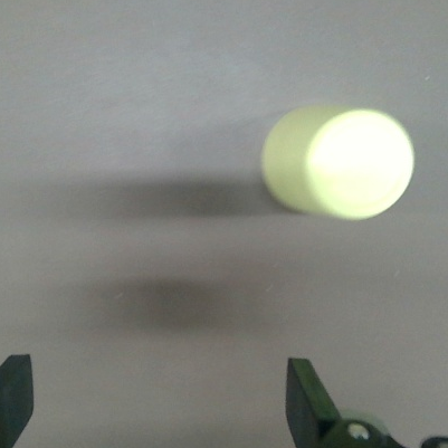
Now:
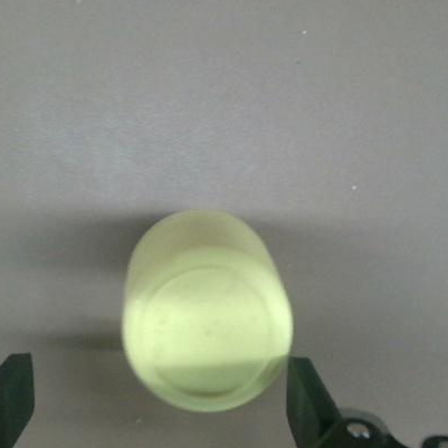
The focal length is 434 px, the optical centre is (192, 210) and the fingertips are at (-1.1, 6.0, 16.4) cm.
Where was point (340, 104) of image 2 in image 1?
[415, 13]
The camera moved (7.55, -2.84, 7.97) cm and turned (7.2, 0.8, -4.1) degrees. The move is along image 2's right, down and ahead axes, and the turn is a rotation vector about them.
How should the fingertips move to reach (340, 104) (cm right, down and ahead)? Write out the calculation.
Same point in image 1: (415, 13)
Lens distortion: small
Corrected for the turn = (415, 13) rotated by (-7.2, -0.8, 4.1) degrees = (409, 92)
Parallax in x = 409 − 340 = 69 px
Pixels from centre = 409 − 192 = 217 px
Depth = (focal length × move right − pixels from centre × move ahead) ÷ parallax = (434 × 7.55 − 217 × 7.97) ÷ 69 = (3276.7 − 1729.49) ÷ 69 = 1547.21 ÷ 69 = 22.4 cm
Right of the camera = (x − centre x) × depth ÷ focal length = (340 − 192) × 22.4 ÷ 434 = 7.6 cm
Down from the camera = (y − centre y) × depth ÷ focal length = (104 − 210) × 22.4 ÷ 434 = -5.5 cm
From the fingertips = (right, down, depth) − fingertips = (7.6, -5.5, 22.4) − (-1.1, 6.0, 16.4) = (8.7, -11.5, 6.0) cm
Would closing now pinch that exact spot? no
